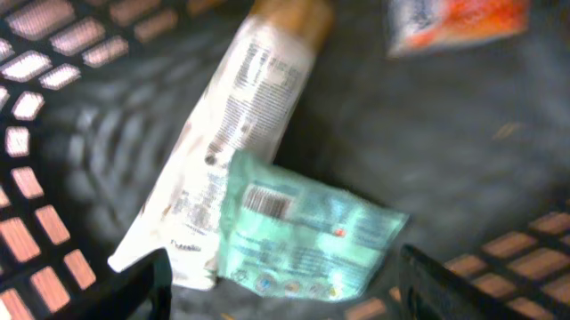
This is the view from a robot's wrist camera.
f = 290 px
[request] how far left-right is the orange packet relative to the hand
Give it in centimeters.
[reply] Right 9.3 centimeters.
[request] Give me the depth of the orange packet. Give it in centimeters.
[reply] 17.9 centimeters.
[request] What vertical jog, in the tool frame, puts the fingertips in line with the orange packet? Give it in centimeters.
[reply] Up 7.0 centimeters.
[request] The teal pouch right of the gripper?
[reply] Yes.
